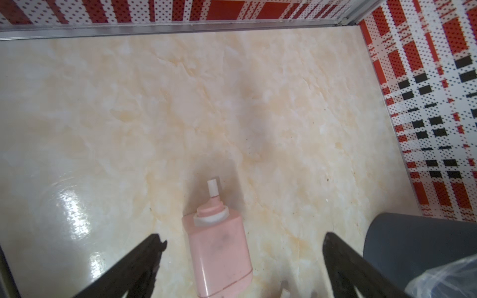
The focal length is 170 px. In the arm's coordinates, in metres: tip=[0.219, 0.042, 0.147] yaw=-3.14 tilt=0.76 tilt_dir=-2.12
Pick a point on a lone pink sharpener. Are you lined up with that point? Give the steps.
Lone pink sharpener: pixel (219, 252)
Spot straight below the gripper: (208, 216)
Gap right in the picture: about 0.009 m
Gap up in the picture: about -0.028 m
Picture right, in the arm's axes = (cos(yaw), sin(yaw)) = (cos(-3.14), sin(-3.14)) = (-1.000, -0.002)
Picture up, in the arm's axes = (-sin(yaw), cos(yaw)) = (0.002, -1.000)
Move = gap right * picture right + gap up * picture up = 0.009 * (-1.000, -0.002) + (-0.028) * (0.002, -1.000) = (-0.009, 0.028) m
New position = tip + move = (0.219, 0.042) + (-0.009, 0.028) = (0.210, 0.070) m
Length of the move = sqrt((-0.009)^2 + 0.028^2) = 0.029 m
Lined up (within 0.02 m)? 0.029 >= 0.02, so no
